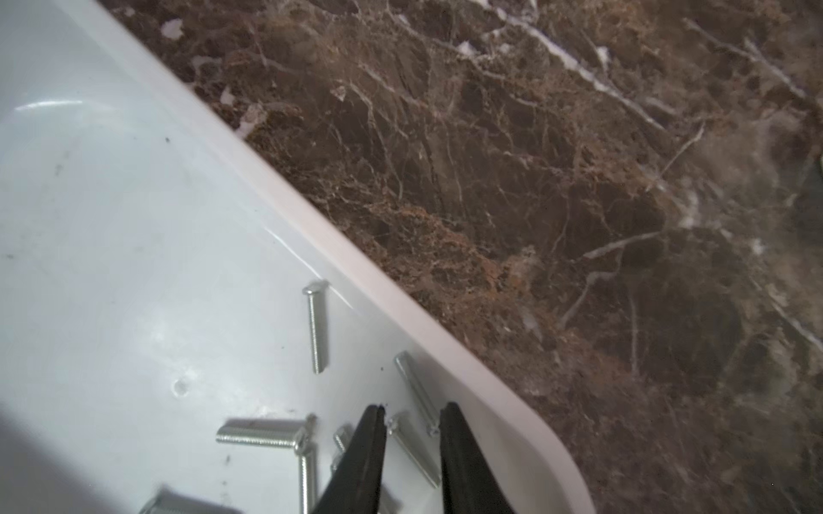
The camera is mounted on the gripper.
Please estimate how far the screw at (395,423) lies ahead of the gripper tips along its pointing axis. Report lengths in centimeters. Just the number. 1.7
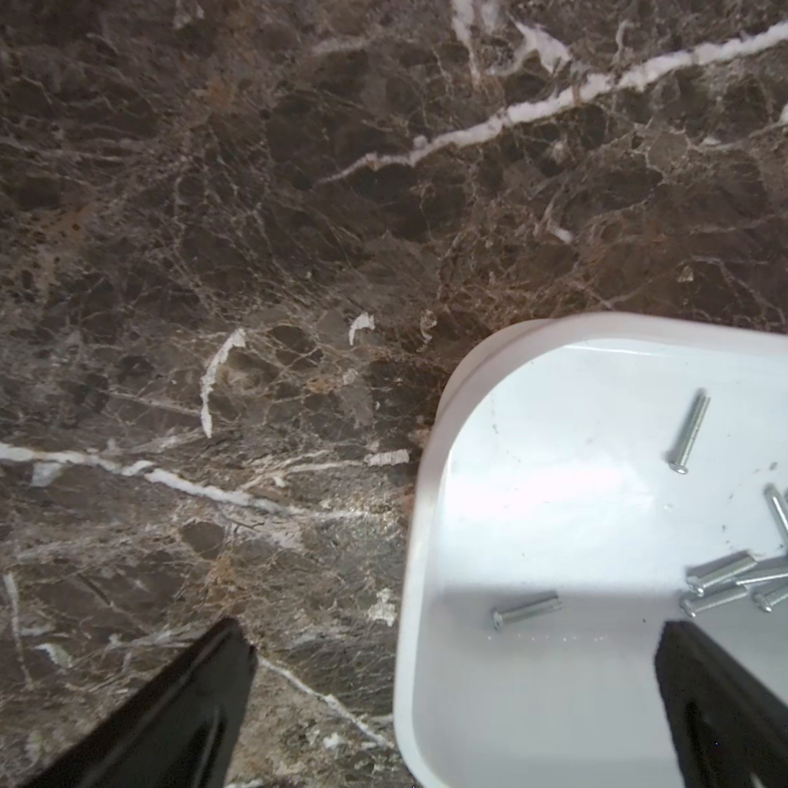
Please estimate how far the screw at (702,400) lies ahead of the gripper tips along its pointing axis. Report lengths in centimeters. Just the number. 10.2
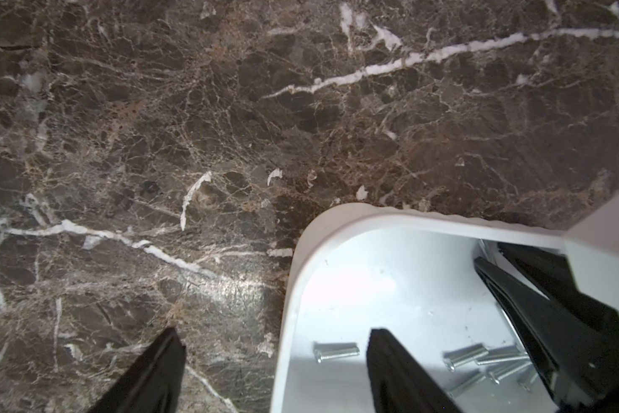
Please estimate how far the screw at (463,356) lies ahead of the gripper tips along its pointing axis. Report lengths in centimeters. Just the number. 7.5
